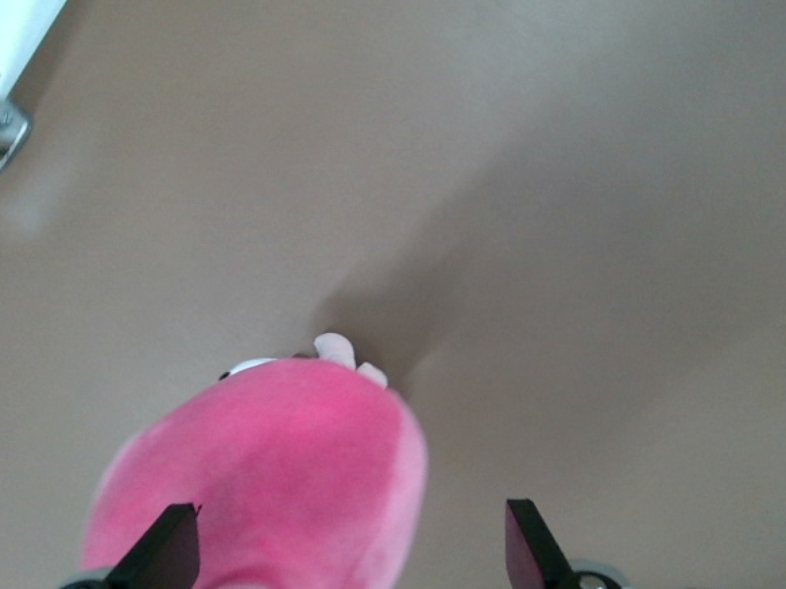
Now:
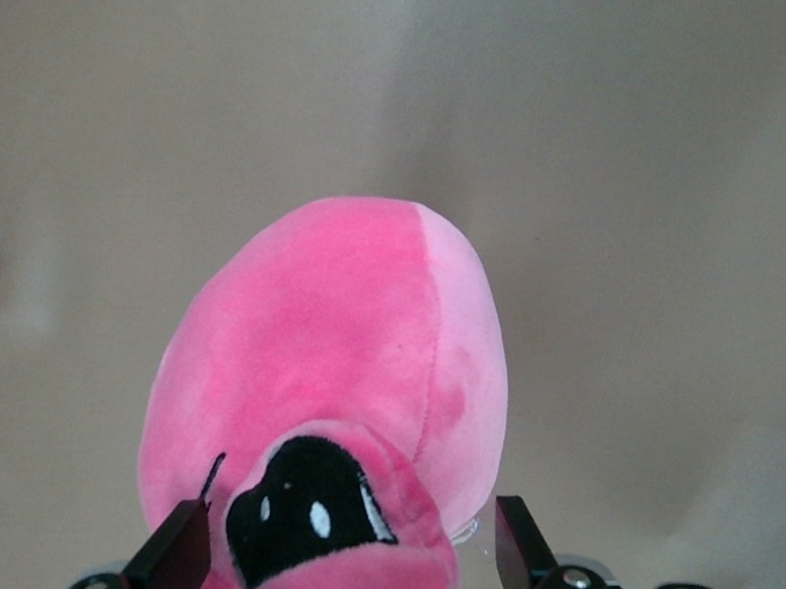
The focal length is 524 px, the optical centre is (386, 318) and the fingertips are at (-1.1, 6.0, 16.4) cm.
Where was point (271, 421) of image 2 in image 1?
[229, 556]
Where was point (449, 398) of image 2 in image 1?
[356, 587]
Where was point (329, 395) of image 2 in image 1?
[278, 557]
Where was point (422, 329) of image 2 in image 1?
[363, 532]
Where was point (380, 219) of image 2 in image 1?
[370, 418]
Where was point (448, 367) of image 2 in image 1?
[366, 564]
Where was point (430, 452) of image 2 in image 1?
out of view
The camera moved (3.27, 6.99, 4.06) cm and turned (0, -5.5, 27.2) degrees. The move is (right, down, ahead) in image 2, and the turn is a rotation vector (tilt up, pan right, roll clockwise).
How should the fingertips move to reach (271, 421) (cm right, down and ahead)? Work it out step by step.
Match in image 1: (229, 556)
Lens distortion: small
Without the rotation = (229, 556) rotated by (0, 5.5, -27.2) degrees = (404, 586)
Disparity in y = 586 − 421 = 165 px
Pixels from centre = 586 − 318 = 268 px
Depth = (focal length × move down − pixels from centre × move ahead) ÷ disparity = (524 × 6.99 − 268 × 4.06) ÷ 165 = (3662.76 − 1088.08) ÷ 165 = 2574.68 ÷ 165 = 15.6 cm
Right of the camera = (x − centre x) × depth ÷ focal length = (271 − 386) × 15.6 ÷ 524 = -3.4 cm
Down from the camera = (y − centre y) × depth ÷ focal length = (421 − 318) × 15.6 ÷ 524 = 3.1 cm
Offset = (right, down, depth) − fingertips = (-3.4, 3.1, 15.6) − (-1.1, 6.0, 16.4) = (-2.3, -2.9, -0.8) cm
Between the fingers? no
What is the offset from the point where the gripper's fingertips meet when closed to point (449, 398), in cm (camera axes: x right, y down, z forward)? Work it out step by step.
Match in image 1: (356, 587)
Lens distortion: small
Without the rotation = (356, 587) rotated by (0, 5.5, -27.2) degrees = (532, 562)
Disparity in y = 562 − 398 = 164 px
Pixels from centre = 562 − 318 = 244 px
Depth = (focal length × move down − pixels from centre × move ahead) ÷ disparity = (524 × 6.99 − 244 × 4.06) ÷ 164 = (3662.76 − 990.64) ÷ 164 = 2672.12 ÷ 164 = 16.3 cm
Right of the camera = (x − centre x) × depth ÷ focal length = (449 − 386) × 16.3 ÷ 524 = 2.0 cm
Down from the camera = (y − centre y) × depth ÷ focal length = (398 − 318) × 16.3 ÷ 524 = 2.5 cm
Offset = (right, down, depth) − fingertips = (2.0, 2.5, 16.3) − (-1.1, 6.0, 16.4) = (3.1, -3.5, -0.1) cm
Between the fingers? no
